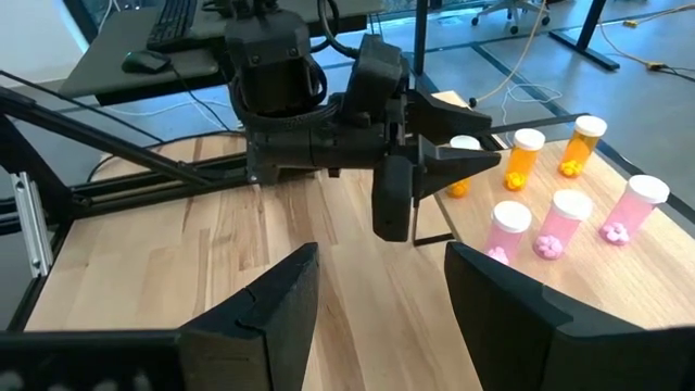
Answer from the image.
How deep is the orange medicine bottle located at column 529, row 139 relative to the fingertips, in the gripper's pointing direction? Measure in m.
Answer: ~0.229 metres.
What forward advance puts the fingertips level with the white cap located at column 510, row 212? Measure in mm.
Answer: ~147 millimetres.
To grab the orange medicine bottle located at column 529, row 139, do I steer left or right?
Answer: Right.
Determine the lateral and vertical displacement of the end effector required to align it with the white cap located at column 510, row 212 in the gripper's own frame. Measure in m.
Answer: Right: 0.107 metres, then down: 0.049 metres.
